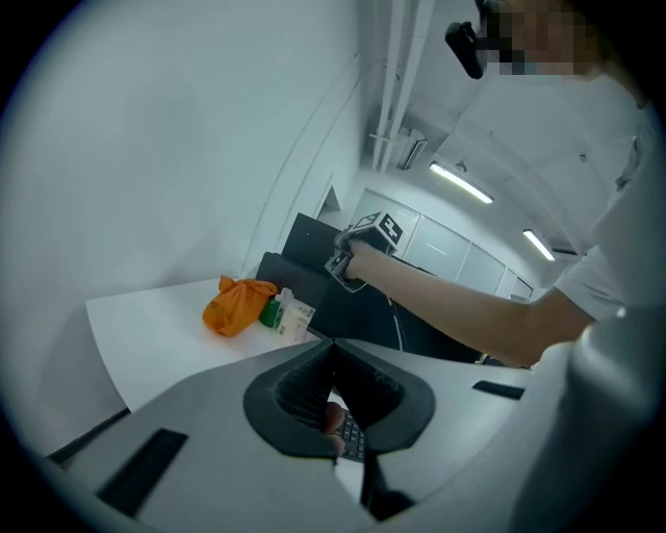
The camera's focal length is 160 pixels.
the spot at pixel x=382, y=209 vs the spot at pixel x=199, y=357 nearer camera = spot at pixel x=199, y=357
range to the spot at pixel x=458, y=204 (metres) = 2.5
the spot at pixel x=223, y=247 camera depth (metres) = 0.7
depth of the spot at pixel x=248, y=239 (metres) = 0.9
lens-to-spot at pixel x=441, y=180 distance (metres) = 2.4
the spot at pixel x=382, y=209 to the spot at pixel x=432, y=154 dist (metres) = 1.6
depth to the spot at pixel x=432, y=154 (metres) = 2.4
